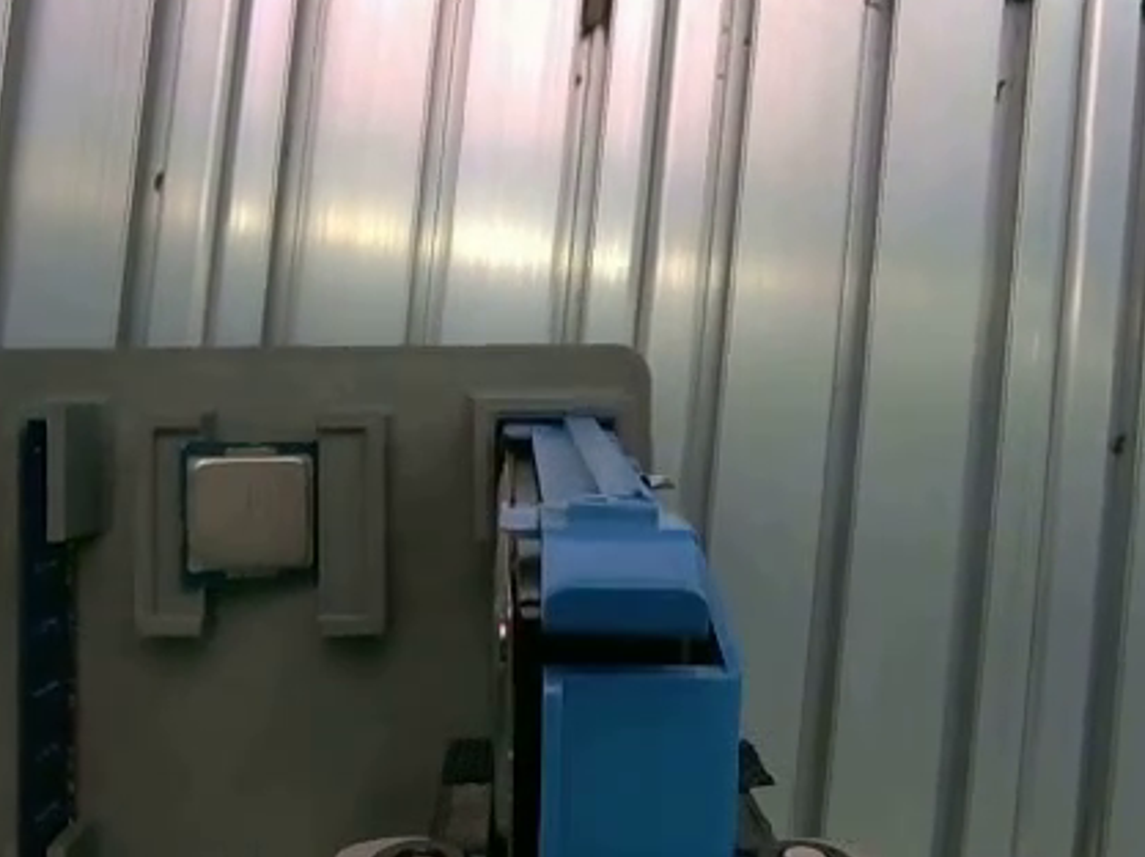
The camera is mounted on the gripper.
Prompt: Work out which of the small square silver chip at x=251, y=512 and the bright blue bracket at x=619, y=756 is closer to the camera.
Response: the bright blue bracket

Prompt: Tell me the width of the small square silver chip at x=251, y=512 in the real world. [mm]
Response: 31 mm

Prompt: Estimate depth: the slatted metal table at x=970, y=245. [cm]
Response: 30.8 cm

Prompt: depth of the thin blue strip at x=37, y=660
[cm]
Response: 27.1 cm

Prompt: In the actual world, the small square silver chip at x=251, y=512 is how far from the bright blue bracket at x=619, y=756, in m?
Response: 0.188 m

